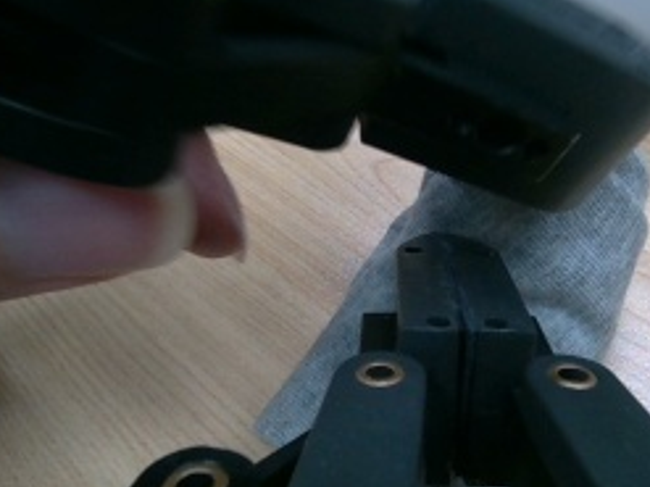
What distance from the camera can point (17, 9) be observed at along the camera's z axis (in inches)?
1.56

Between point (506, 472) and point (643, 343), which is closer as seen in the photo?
point (506, 472)

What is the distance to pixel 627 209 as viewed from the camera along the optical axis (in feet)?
0.352

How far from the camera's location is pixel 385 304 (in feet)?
0.344

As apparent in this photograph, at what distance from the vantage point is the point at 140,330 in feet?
0.487

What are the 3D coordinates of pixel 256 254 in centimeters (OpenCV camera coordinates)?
(-1.8, 0.3, 15.7)

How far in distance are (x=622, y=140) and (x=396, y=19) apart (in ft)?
0.132

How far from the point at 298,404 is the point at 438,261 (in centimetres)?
4.2

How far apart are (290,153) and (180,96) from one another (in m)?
0.137

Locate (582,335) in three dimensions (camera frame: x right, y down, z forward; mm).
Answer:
(52, 18, 109)

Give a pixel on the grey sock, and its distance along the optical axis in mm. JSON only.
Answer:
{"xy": [572, 259], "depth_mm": 107}

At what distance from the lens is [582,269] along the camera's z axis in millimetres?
107

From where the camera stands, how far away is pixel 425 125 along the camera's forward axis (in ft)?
0.203

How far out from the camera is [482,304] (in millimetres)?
86

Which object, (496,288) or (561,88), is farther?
(496,288)

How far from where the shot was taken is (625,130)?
0.069 m

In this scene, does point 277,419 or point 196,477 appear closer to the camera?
point 196,477
